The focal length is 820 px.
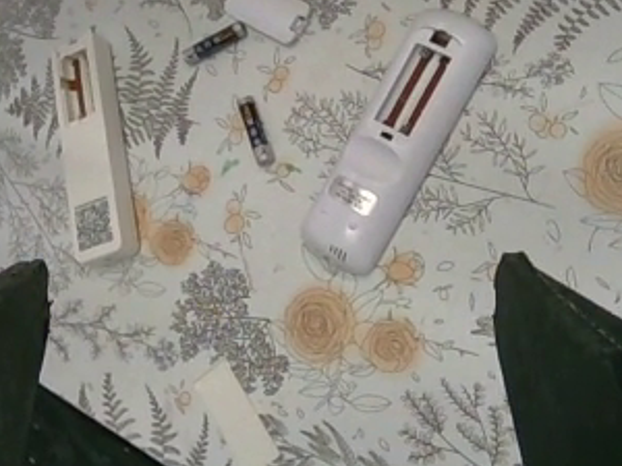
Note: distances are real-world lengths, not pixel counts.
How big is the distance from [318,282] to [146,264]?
0.113 metres

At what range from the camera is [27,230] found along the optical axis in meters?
0.532

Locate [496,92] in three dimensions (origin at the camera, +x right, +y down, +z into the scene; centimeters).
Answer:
(9.4, -7.2, 41.4)

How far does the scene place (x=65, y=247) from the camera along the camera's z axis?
516mm

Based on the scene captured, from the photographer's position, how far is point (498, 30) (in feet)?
1.375

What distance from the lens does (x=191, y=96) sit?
1.617 feet

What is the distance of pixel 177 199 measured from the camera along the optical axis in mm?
486

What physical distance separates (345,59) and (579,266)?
0.169 metres

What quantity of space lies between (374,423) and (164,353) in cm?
13.2

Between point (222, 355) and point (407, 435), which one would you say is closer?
point (407, 435)

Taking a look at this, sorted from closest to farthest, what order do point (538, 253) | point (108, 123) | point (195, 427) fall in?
1. point (538, 253)
2. point (195, 427)
3. point (108, 123)

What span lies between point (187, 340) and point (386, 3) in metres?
0.221

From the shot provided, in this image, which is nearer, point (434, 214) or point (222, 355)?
point (434, 214)

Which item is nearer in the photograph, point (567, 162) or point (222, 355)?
point (567, 162)

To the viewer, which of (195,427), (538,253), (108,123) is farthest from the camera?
(108,123)

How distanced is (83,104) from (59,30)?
0.081 metres

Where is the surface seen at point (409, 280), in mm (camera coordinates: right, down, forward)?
(50, 24, 419)

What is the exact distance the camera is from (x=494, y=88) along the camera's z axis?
0.415 metres

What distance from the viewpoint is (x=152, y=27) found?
515 mm

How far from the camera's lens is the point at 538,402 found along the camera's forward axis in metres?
0.127

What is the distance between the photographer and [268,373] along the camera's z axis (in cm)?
44.5

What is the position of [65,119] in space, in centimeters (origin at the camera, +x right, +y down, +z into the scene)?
(-15.6, -7.2, 50.7)

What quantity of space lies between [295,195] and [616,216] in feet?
0.547
